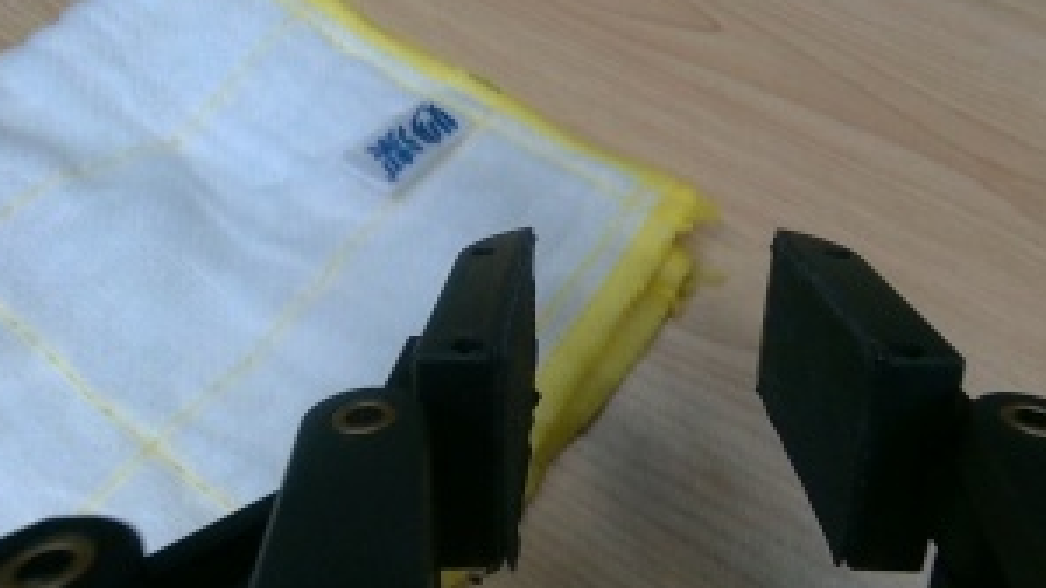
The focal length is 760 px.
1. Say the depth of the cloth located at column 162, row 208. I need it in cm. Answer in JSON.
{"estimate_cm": 14.2}
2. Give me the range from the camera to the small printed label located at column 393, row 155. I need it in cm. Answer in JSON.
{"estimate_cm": 15.0}
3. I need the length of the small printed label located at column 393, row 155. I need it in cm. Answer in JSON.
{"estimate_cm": 2.1}
